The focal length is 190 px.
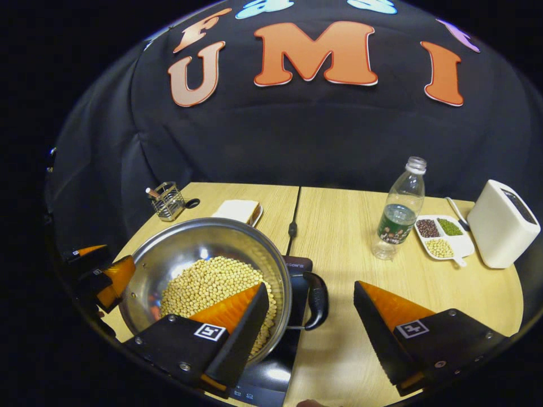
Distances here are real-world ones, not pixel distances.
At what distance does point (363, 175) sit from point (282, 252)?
0.366m

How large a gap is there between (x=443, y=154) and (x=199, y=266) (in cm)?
67.7

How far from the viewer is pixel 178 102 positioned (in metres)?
0.470

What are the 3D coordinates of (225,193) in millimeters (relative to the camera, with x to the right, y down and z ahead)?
(-130, -33, 495)

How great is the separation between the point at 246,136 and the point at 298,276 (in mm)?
468

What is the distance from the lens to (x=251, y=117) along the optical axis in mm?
471

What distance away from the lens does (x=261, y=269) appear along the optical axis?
8.41 inches

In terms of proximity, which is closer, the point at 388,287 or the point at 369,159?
the point at 388,287

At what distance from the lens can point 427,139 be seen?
1.111 feet

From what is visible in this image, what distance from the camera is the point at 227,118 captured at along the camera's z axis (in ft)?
1.622

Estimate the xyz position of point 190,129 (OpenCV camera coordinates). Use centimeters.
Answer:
(-30.2, -29.3, 55.0)

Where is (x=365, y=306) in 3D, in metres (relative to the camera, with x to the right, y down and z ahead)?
(0.063, 0.084, 0.096)

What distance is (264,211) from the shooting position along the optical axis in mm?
407

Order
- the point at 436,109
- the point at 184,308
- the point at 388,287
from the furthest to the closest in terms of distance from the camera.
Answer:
the point at 436,109 → the point at 388,287 → the point at 184,308

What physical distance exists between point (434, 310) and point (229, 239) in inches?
13.17

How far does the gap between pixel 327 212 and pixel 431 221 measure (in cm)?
25.1

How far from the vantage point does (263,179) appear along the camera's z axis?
59.8 cm

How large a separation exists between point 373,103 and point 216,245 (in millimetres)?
498

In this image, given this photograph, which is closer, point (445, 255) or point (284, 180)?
point (445, 255)

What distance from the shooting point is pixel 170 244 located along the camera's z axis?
23.5cm

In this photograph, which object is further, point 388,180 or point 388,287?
point 388,180

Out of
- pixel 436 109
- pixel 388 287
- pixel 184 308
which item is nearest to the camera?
pixel 184 308

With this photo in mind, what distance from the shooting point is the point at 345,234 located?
320mm
